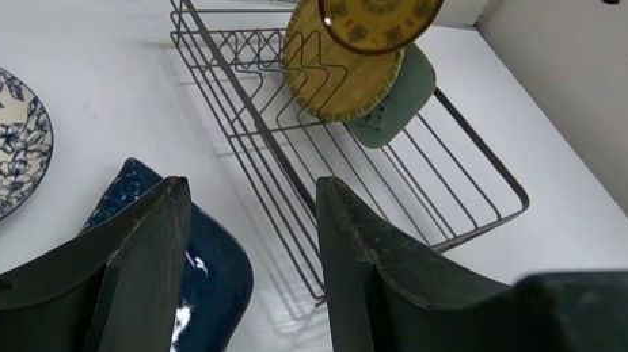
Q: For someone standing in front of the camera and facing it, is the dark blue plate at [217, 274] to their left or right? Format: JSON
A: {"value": "right"}
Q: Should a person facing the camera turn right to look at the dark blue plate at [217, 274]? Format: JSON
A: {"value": "yes"}
